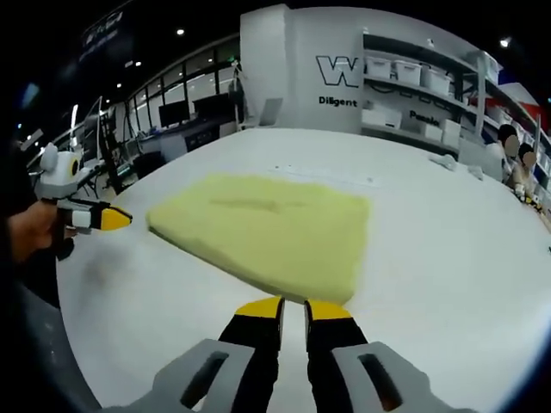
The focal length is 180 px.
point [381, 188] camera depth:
34.8cm
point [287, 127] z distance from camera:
250.1cm
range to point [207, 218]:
26.5cm
